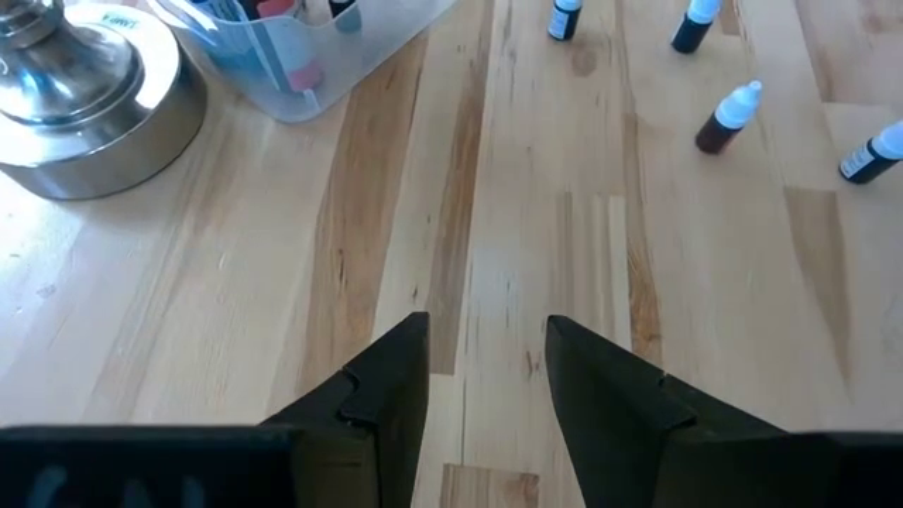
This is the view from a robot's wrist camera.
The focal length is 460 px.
Vertical direction from the tool axis to the white cap @ [735, 112] in wrist view: up
TCP lateral offset to the white cap @ [735, 112]: 14.7cm right
fingertips to the white cap @ [735, 112] along approach axis: 17.2cm
